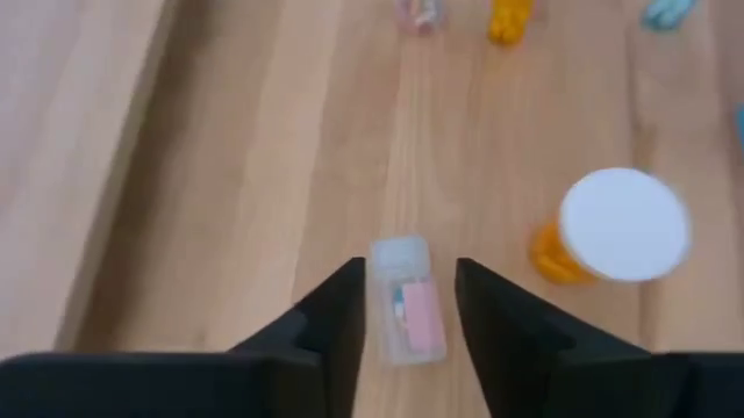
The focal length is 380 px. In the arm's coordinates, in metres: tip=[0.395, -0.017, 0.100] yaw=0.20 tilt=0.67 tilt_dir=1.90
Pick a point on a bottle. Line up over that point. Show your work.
Bottle: pixel (412, 329)
Where the gripper would land: (414, 304)
Offset right in the image ≈ -0.002 m
Offset up in the image ≈ -0.013 m
Image right, in the arm's axes = (cos(yaw), sin(yaw)) = (cos(0.20), sin(0.20)) = (0.980, 0.199)
Image up, in the arm's axes = (-sin(yaw), cos(yaw)) = (-0.199, 0.980)
Move = offset right × image right + offset up × image up = -0.002 × (0.980, 0.199) + (-0.013) × (-0.199, 0.980) = (0.001, -0.013) m
New position = tip + move = (0.395, -0.017) + (0.001, -0.013) = (0.396, -0.030) m
Length of the move = √(0.001² + (-0.013)²) = 0.013 m
Lined up before the move (within 0.02 m)? 0.013 < 0.02, so yes
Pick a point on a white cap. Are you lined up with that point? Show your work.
White cap: pixel (623, 213)
Where the gripper would land: (414, 304)
Offset right in the image ≈ 0.081 m
Offset up in the image ≈ 0.026 m
Image right, in the arm's axes = (cos(yaw), sin(yaw)) = (cos(0.20), sin(0.20)) = (0.980, 0.199)
Image up, in the arm's axes = (-sin(yaw), cos(yaw)) = (-0.199, 0.980)
Move = offset right × image right + offset up × image up = 0.081 × (0.980, 0.199) + 0.026 × (-0.199, 0.980) = (0.074, 0.042) m
New position = tip + move = (0.395, -0.017) + (0.074, 0.042) = (0.469, 0.025) m
Length of the move = √(0.074² + 0.042²) = 0.085 m
Lined up (within 0.02 m)? 0.085 ≥ 0.02, so no
